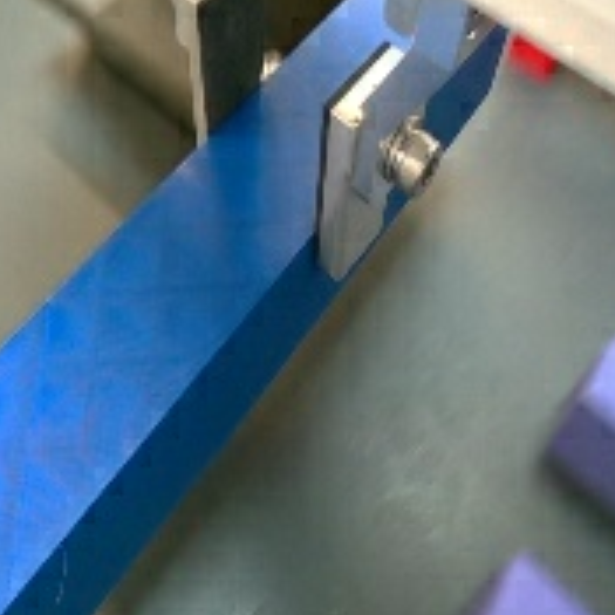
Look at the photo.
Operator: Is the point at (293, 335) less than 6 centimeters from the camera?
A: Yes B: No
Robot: B
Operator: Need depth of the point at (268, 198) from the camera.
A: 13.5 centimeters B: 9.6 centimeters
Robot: A
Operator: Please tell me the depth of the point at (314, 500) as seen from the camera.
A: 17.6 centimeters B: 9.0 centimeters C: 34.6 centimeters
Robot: A
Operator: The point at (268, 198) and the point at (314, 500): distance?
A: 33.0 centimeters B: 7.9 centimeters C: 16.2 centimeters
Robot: B
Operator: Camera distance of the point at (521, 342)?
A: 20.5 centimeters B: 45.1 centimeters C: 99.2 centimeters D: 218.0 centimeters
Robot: A
